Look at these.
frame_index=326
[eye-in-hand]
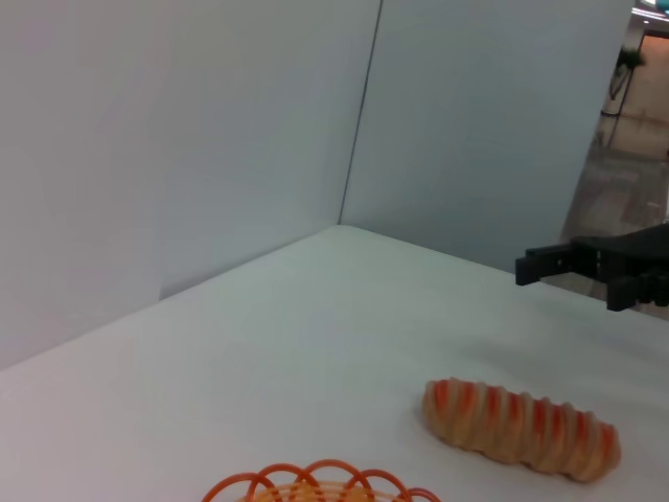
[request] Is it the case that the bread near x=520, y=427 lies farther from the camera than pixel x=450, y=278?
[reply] No
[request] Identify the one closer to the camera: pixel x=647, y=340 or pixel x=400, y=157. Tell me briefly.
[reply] The nearer one is pixel x=647, y=340.
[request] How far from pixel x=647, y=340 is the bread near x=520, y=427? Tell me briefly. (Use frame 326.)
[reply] Best guess: 0.338 m.
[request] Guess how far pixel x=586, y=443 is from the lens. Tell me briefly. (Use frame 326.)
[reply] Close to 0.431 m.
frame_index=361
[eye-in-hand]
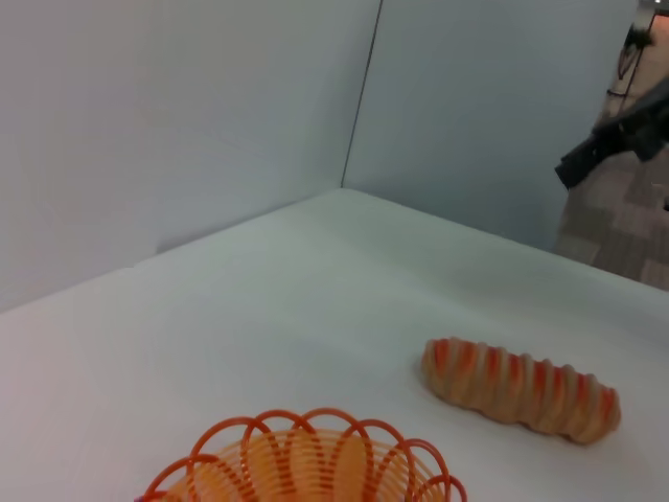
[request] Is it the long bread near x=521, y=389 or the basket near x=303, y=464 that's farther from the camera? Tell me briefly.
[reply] The long bread is further away.
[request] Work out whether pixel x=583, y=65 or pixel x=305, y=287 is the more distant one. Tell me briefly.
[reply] Farther: pixel x=583, y=65
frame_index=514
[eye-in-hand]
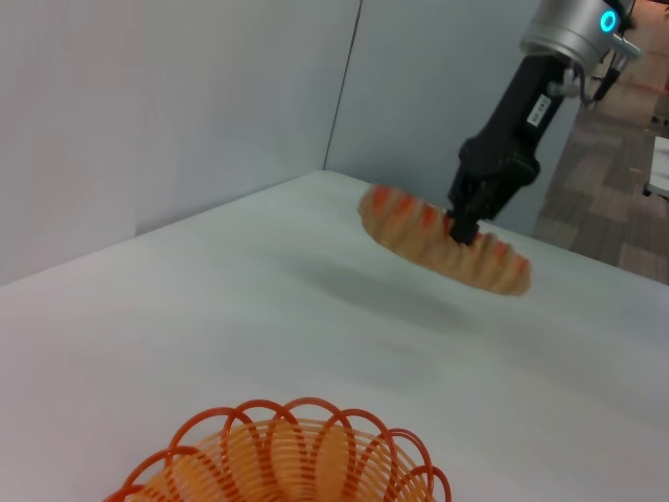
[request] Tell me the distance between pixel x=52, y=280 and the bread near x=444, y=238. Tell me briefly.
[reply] Best guess: 0.297 m.
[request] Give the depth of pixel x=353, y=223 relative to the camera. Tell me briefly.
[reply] It's about 0.724 m away.
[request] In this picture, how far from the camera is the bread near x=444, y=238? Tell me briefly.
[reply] Somewhere near 0.487 m.
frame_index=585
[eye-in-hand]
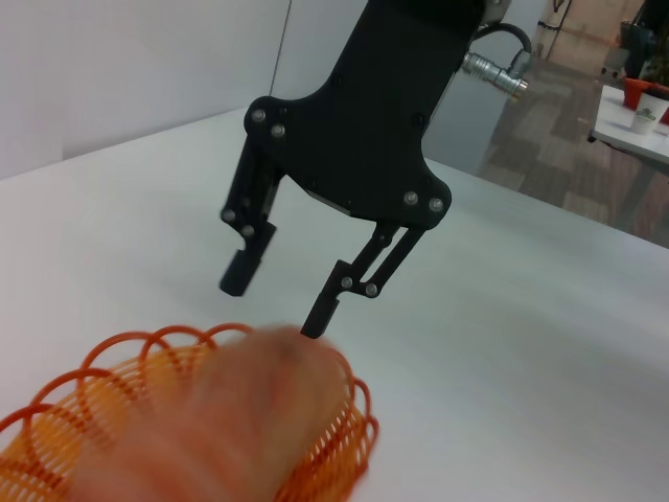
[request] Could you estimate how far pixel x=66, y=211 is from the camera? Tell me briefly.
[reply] Looks like 0.476 m.
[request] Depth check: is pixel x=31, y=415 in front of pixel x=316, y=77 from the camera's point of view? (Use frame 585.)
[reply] Yes
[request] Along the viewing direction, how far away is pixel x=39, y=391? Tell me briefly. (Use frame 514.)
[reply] The depth is 0.368 m.
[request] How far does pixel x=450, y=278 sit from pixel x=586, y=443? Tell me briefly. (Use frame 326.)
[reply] I get 0.363 m.
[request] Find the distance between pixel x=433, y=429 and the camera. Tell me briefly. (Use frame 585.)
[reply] Estimated at 0.368 m.
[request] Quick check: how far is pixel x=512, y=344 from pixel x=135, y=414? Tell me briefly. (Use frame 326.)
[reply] Best guess: 0.371 m.
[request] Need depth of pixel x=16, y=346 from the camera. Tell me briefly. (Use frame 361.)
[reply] About 0.422 m from the camera.
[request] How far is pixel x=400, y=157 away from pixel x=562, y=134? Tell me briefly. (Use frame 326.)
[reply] About 0.213 m.
